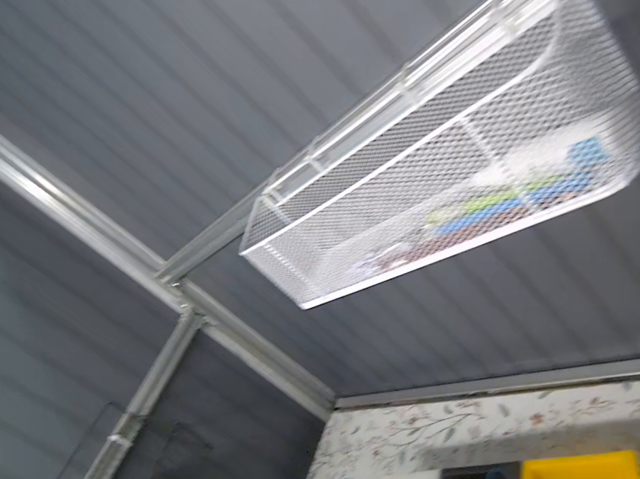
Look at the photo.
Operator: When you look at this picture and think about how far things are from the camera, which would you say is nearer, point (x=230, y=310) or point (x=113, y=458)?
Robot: point (x=113, y=458)
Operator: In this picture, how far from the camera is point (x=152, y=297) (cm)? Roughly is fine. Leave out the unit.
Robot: 94
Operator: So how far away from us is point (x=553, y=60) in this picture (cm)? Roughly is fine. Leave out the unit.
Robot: 30
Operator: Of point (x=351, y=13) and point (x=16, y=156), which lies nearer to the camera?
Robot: point (x=351, y=13)
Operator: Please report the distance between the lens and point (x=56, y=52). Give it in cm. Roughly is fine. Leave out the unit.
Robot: 64
